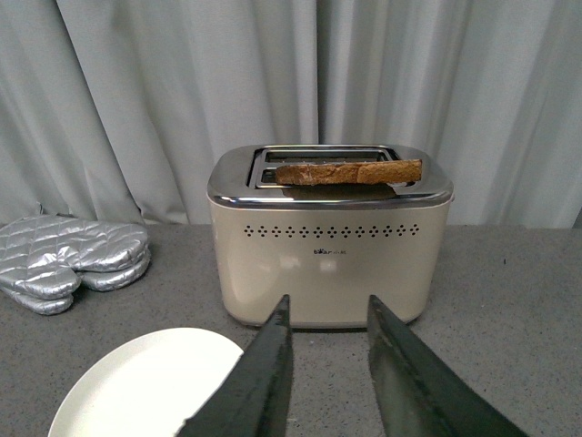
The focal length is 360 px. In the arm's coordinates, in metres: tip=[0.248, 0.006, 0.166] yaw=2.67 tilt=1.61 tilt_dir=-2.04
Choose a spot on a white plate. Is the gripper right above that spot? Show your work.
White plate: at (155, 381)
Spot straight below the gripper: below the image
Error right in the image ≈ -0.159 m
Error up in the image ≈ 0.174 m
Image right, in the arm's axes = (cos(yaw), sin(yaw)) = (cos(2.67), sin(2.67)) = (-0.891, 0.454)
Image up, in the arm's axes = (-sin(yaw), cos(yaw)) = (-0.454, -0.891)
Move = error right · image right + error up · image up = -0.159 · (-0.891, 0.454) + 0.174 · (-0.454, -0.891) = (0.063, -0.227) m
Target = tip + move = (0.248, 0.006) + (0.063, -0.227) = (0.311, -0.221) m
Distance to move = √(0.063² + (-0.227)²) = 0.236 m
Lined up (within 0.02 m)? 0.236 ≥ 0.02, so no
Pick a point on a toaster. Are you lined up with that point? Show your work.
Toaster: at (328, 246)
Spot straight below the gripper: below the image
Error right in the image ≈ 0.023 m
Error up in the image ≈ 0.226 m
Image right, in the arm's axes = (cos(yaw), sin(yaw)) = (cos(2.67), sin(2.67)) = (-0.891, 0.454)
Image up, in the arm's axes = (-sin(yaw), cos(yaw)) = (-0.454, -0.891)
Move = error right · image right + error up · image up = 0.023 · (-0.891, 0.454) + 0.226 · (-0.454, -0.891) = (-0.123, -0.191) m
Target = tip + move = (0.248, 0.006) + (-0.123, -0.191) = (0.125, -0.185) m
Distance to move = √((-0.123)² + (-0.191)²) = 0.227 m
Lined up (within 0.02 m)? 0.227 ≥ 0.02, so no
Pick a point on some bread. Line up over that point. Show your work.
Bread: at (385, 172)
Spot straight below the gripper: below the image
Error right in the image ≈ 0.062 m
Error up in the image ≈ 0.188 m
Image right, in the arm's axes = (cos(yaw), sin(yaw)) = (cos(2.67), sin(2.67)) = (-0.891, 0.454)
Image up, in the arm's axes = (-sin(yaw), cos(yaw)) = (-0.454, -0.891)
Move = error right · image right + error up · image up = 0.062 · (-0.891, 0.454) + 0.188 · (-0.454, -0.891) = (-0.141, -0.139) m
Target = tip + move = (0.248, 0.006) + (-0.141, -0.139) = (0.107, -0.133) m
Distance to move = √((-0.141)² + (-0.139)²) = 0.198 m
Lined up already (within 0.02 m)? 0.198 ≥ 0.02, so no
